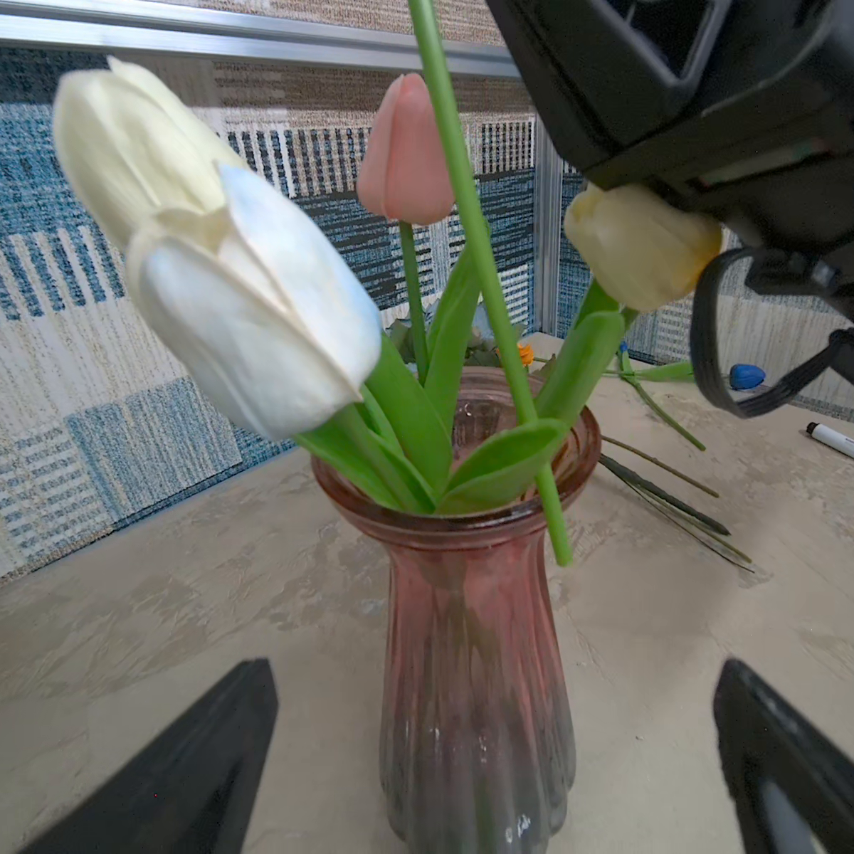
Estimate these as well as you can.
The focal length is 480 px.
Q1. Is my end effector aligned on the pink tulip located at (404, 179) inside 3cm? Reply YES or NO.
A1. NO

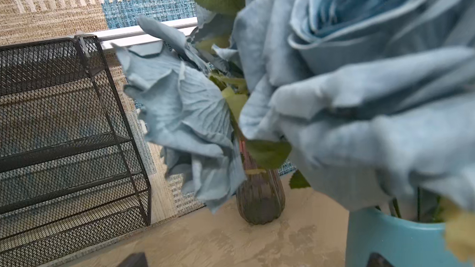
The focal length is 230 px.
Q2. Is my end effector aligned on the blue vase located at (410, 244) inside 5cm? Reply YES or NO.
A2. NO

